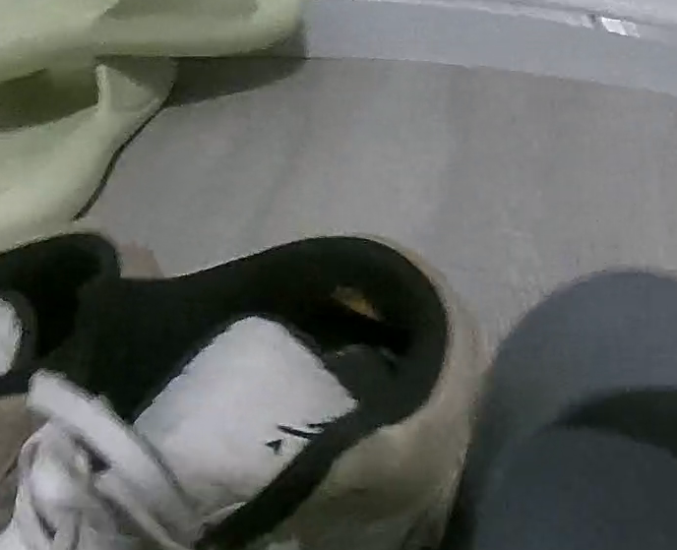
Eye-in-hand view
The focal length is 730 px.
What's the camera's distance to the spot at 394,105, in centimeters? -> 47.8 cm.
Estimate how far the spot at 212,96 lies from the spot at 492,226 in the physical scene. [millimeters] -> 229 mm.
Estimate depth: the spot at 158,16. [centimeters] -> 38.3 cm.
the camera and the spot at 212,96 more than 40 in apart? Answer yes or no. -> No.
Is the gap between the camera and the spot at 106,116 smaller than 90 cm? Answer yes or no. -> Yes.
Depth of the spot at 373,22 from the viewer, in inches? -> 19.3 in.
